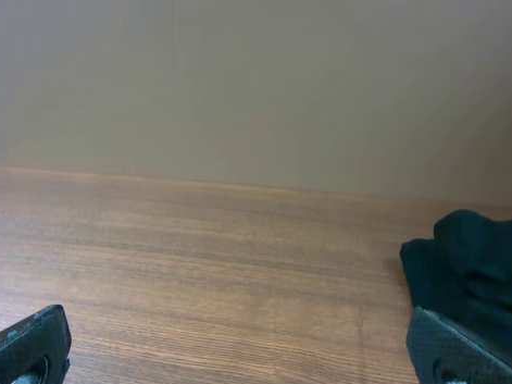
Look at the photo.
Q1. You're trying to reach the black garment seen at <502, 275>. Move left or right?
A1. right

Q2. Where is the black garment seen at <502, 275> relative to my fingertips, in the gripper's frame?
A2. right 22.6 cm, down 12.3 cm and forward 18.2 cm

